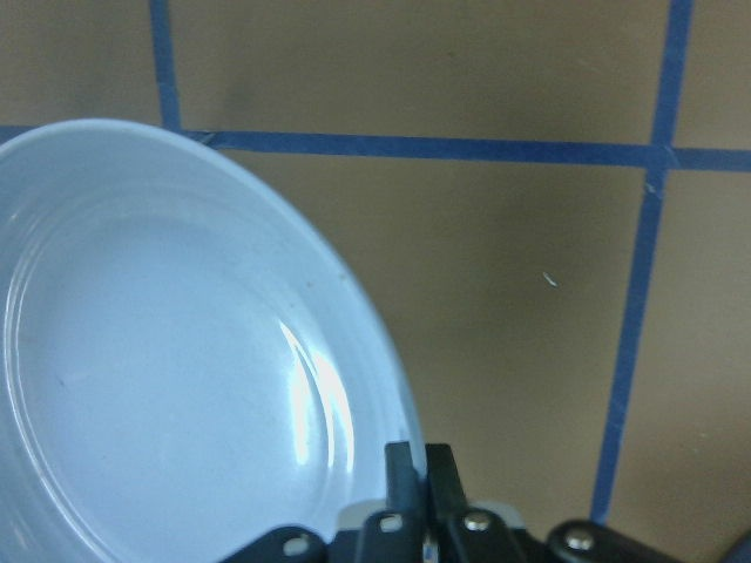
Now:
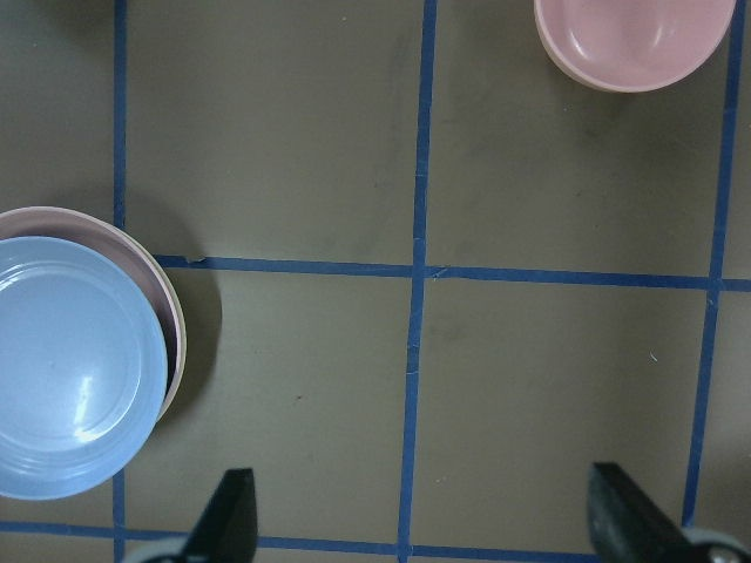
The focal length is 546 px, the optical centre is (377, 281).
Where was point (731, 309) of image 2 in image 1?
[688, 199]
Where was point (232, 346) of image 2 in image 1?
out of view
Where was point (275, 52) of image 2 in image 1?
out of view
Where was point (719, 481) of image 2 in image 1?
[652, 467]
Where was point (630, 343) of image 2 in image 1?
[511, 257]
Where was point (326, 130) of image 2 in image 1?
out of view
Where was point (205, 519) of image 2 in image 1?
on the gripper
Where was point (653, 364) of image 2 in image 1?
[548, 291]
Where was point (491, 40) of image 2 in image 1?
out of view
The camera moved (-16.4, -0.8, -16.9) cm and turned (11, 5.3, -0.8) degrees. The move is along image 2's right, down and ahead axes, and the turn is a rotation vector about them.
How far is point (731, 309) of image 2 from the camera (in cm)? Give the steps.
Match in image 1: (688, 199)
Lens distortion: small
Without the rotation = (688, 199) rotated by (-11, -5.3, 0.8) degrees = (622, 310)
Disparity in x = 622 - 731 = -109 px
Pixels from centre = 622 - 377 = 245 px
Depth = (focal length × move right - pixels from centre × move ahead) / disparity = (546 × (-16.4) - 245 × (-16.9)) / (-109) = (-8954.4 - (-4140.5)) / (-109) = -4813.9 / (-109) = 44.2 cm
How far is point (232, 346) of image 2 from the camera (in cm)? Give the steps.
Match in image 1: out of view, so can't triangulate
Estimated depth ≈ 45.5 cm
